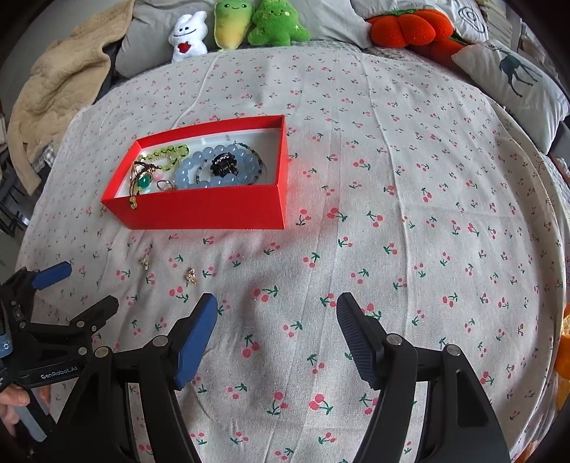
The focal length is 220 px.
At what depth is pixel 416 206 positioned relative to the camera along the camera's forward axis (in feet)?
0.603

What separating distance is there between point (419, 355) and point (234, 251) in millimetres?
156

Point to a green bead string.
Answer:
[166, 153]

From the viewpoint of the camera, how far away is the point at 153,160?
0.207 m

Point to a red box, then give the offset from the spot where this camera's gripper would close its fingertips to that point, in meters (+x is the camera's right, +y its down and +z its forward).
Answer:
(200, 210), offset (-0.067, -0.061, 0.043)

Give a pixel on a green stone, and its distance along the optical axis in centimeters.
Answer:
(144, 181), 18.0 centimeters

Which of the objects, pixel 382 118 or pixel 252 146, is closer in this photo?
pixel 252 146

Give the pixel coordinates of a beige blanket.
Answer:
[53, 93]

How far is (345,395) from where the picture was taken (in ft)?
0.389

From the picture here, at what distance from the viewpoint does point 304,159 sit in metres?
0.228

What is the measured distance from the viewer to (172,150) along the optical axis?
20.6cm

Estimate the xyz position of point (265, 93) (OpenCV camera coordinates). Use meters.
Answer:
(-0.021, -0.229, 0.286)

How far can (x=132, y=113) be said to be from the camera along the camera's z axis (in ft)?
1.107

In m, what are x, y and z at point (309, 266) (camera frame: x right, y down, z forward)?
(0.023, 0.020, 0.167)

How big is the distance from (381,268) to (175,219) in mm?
185

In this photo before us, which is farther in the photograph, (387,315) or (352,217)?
(352,217)

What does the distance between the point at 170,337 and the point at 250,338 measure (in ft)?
0.271

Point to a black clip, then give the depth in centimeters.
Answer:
(223,165), 17.5 centimeters

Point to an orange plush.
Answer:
(410, 25)

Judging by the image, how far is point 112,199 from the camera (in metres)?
0.161

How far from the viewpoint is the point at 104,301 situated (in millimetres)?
139

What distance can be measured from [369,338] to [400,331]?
9.0 centimetres

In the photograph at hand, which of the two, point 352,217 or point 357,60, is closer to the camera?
point 352,217
